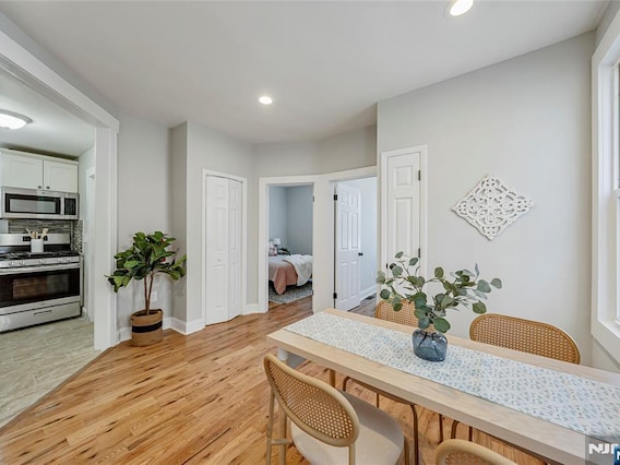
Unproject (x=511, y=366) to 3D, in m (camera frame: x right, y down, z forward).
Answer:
(0.85, 0.57, 1.10)

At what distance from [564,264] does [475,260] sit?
0.53 meters

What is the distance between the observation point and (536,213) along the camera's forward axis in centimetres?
194

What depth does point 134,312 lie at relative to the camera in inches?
118

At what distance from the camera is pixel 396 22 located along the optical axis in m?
1.68

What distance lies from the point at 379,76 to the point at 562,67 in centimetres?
128

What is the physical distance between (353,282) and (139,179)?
3375mm

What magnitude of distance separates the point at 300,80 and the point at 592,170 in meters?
2.27

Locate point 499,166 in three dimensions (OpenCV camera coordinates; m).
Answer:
(1.52, -0.53, 2.08)

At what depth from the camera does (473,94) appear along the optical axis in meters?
2.19

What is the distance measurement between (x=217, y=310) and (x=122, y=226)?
5.19 ft

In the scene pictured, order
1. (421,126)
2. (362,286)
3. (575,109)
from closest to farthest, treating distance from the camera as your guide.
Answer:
(575,109), (421,126), (362,286)

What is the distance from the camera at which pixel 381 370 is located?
107 cm

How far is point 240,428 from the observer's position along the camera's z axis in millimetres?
1679

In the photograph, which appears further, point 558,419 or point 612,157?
point 612,157

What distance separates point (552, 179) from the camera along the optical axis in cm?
189

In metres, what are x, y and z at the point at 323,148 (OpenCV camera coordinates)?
(0.19, -1.24, 3.78)

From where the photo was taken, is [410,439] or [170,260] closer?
[410,439]

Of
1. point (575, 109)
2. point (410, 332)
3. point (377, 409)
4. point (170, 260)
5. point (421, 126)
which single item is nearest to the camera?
point (377, 409)

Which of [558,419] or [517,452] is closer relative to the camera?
[558,419]

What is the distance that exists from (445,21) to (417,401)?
85.6 inches

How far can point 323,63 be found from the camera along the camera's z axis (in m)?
2.08

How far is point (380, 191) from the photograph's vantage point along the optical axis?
2698 millimetres
